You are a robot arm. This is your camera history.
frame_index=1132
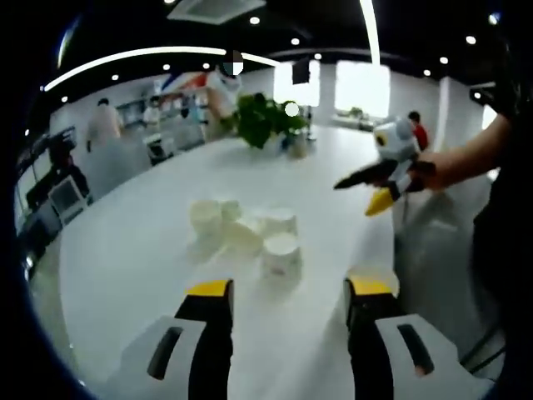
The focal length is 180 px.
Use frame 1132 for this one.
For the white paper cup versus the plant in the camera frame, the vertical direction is down.
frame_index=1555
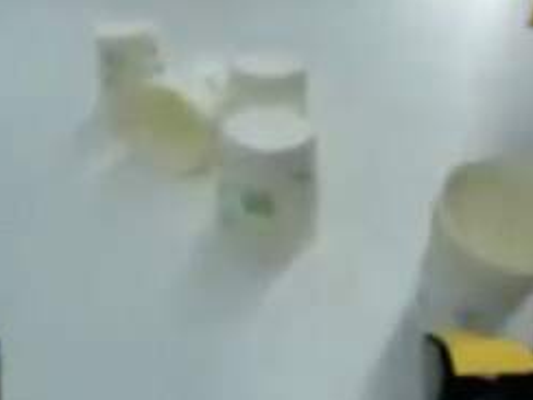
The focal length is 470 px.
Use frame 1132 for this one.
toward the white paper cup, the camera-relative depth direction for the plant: closer
